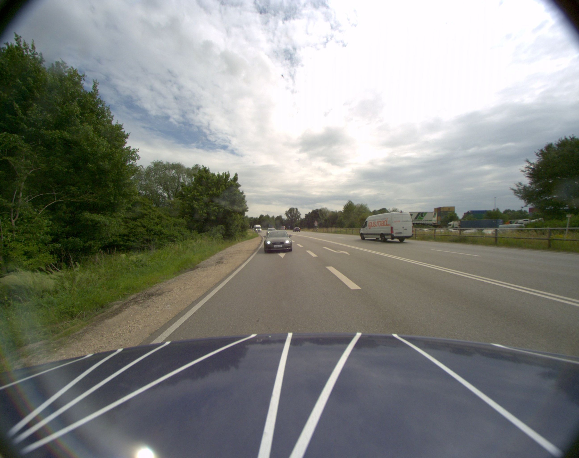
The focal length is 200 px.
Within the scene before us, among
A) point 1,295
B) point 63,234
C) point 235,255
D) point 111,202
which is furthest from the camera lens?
point 235,255

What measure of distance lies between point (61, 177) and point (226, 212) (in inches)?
705

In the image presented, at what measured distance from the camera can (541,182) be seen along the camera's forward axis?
2688cm

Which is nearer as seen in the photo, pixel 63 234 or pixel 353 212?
pixel 63 234

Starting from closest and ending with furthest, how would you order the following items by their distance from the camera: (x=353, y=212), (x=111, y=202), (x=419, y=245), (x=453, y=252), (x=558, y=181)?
(x=111, y=202), (x=453, y=252), (x=419, y=245), (x=558, y=181), (x=353, y=212)

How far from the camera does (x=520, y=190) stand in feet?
97.5

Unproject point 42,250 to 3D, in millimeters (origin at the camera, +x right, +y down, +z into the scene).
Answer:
(-8413, 643, 6894)

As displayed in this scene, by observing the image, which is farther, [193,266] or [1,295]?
[193,266]

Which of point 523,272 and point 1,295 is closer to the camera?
point 1,295

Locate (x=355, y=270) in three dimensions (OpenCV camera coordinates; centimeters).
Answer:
(244, 146, 760)

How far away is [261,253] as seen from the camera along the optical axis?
45.8 feet

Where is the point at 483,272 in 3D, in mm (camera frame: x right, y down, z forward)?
(6516, 1373, 6878)

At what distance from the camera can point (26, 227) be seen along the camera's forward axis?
22.5ft

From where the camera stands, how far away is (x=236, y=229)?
92.4 feet

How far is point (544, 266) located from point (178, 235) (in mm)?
21361

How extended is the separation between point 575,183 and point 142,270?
4357 centimetres

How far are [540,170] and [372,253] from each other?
3587cm

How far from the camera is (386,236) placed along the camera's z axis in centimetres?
1760

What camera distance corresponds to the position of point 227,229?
27601mm

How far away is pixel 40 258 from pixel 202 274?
5.75 metres

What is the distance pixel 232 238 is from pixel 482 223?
72.4m

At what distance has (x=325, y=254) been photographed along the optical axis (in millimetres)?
12341

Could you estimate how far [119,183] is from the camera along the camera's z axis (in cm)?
929
